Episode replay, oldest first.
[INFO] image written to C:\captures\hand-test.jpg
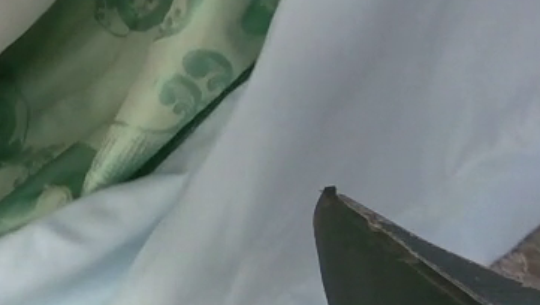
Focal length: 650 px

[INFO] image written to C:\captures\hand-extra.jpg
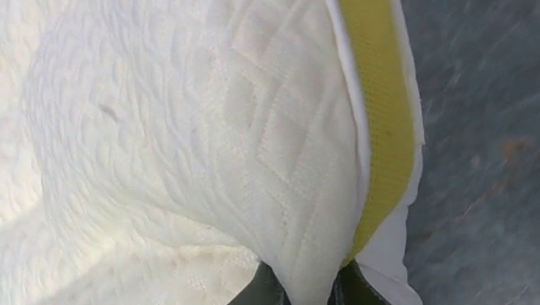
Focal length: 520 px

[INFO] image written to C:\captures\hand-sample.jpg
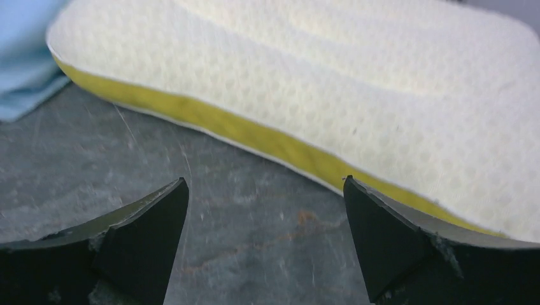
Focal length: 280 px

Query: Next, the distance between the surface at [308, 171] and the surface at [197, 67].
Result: 13.6 cm
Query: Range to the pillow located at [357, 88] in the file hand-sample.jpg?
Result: 25.2 cm
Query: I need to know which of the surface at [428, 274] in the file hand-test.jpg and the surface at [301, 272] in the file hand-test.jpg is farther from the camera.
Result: the surface at [301, 272] in the file hand-test.jpg
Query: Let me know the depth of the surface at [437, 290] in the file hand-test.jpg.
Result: 9.7 cm
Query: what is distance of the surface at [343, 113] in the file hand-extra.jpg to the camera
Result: 11.5 cm
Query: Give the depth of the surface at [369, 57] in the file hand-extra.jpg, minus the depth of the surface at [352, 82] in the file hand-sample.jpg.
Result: -14.2 cm
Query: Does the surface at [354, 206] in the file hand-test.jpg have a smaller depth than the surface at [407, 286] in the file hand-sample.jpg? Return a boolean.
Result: false
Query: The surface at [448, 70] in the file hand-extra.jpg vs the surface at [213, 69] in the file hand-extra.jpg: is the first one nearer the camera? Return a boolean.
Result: false
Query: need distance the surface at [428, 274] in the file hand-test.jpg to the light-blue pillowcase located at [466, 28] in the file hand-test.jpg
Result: 18.0 cm
